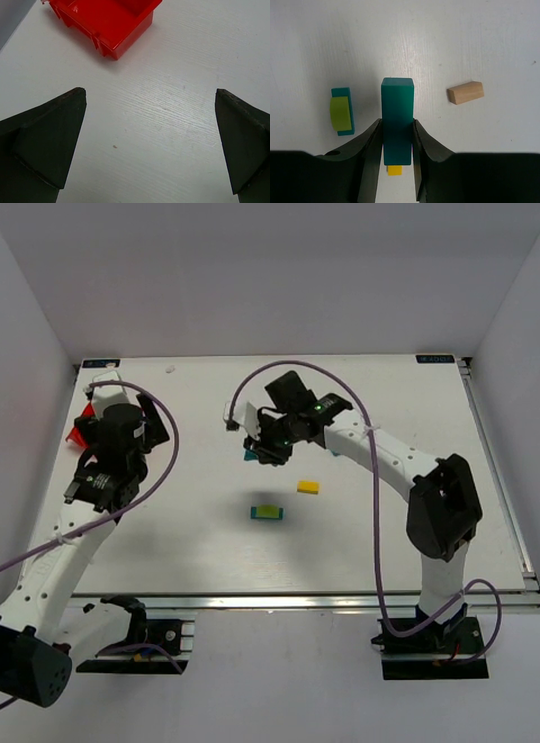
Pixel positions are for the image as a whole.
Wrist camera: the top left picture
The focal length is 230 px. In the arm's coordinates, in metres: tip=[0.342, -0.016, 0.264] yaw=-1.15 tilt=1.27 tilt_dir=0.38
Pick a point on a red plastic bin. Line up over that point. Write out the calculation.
Red plastic bin: at (105, 5)
Spot straight below the gripper: (135, 134)
Offset right in the image: about -0.067 m
Offset up in the image: about 0.238 m
Image right, in the arm's axes = (cos(yaw), sin(yaw)) = (cos(-1.15), sin(-1.15)) = (0.408, -0.913)
Image up, in the arm's axes = (-sin(yaw), cos(yaw)) = (0.913, 0.408)
Move = offset right * image right + offset up * image up = -0.067 * (0.408, -0.913) + 0.238 * (0.913, 0.408) = (0.190, 0.158) m
New position = tip + move = (0.342, -0.016) + (0.190, 0.158) = (0.532, 0.142) m
Length of the move = sqrt(0.190^2 + 0.158^2) = 0.247 m
Already lined up (within 0.02 m)? 0.247 >= 0.02, so no
